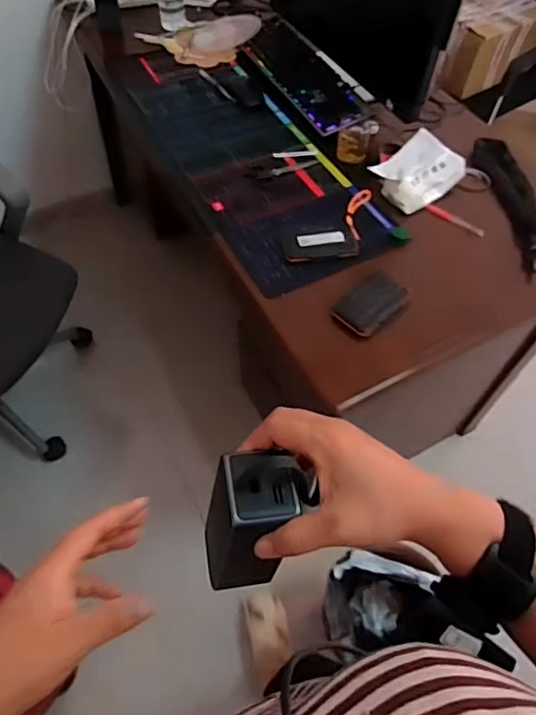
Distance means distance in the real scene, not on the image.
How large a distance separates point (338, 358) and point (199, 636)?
1343mm

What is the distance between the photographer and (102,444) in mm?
1753

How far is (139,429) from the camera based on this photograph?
5.981 ft

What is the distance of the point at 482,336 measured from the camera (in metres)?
1.023

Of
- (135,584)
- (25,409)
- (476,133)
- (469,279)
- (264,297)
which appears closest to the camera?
(264,297)

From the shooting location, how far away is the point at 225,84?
3.920 feet

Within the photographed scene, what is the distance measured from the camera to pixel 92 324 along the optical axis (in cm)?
173.3

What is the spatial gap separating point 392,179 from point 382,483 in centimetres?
76.5

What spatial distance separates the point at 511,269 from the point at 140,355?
4.069 ft

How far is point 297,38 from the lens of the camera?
1.233 meters

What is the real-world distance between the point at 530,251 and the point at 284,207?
17.37 inches

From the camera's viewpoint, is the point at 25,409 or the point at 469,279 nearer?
the point at 469,279

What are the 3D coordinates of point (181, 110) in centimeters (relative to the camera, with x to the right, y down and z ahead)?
(-18.9, -54.6, 116.5)

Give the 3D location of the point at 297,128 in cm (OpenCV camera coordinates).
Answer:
(6.4, -48.4, 111.6)

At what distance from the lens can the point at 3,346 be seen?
1.437 m

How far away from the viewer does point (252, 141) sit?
1105mm

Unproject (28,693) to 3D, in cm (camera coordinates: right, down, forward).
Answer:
(-14.0, 19.4, 34.4)

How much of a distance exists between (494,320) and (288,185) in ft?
1.514

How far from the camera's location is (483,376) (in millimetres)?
1477

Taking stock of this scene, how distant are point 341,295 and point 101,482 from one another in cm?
115.4

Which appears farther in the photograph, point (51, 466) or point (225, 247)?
point (51, 466)

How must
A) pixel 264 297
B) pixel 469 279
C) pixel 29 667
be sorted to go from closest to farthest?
pixel 29 667
pixel 264 297
pixel 469 279

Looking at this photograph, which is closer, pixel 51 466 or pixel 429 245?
pixel 429 245
